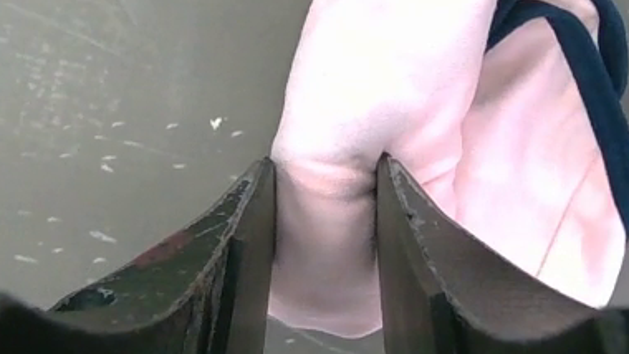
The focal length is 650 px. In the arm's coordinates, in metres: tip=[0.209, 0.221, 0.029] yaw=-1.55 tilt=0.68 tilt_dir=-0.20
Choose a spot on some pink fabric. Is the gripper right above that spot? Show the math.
Pink fabric: at (396, 75)
Where the gripper would land: (326, 176)
Gap right in the picture ≈ 0.013 m
Gap up in the picture ≈ 0.026 m
Picture right, in the arm's axes = (cos(yaw), sin(yaw)) = (cos(-1.55), sin(-1.55)) = (0.021, -1.000)
Picture up, in the arm's axes = (-sin(yaw), cos(yaw)) = (1.000, 0.021)
Move = gap right * picture right + gap up * picture up = 0.013 * (0.021, -1.000) + 0.026 * (1.000, 0.021) = (0.026, -0.012) m
Target = tip + move = (0.209, 0.221) + (0.026, -0.012) = (0.235, 0.209) m
Distance to move = sqrt(0.026^2 + (-0.012)^2) = 0.029 m
Lined up (within 0.02 m)? 0.029 >= 0.02, so no
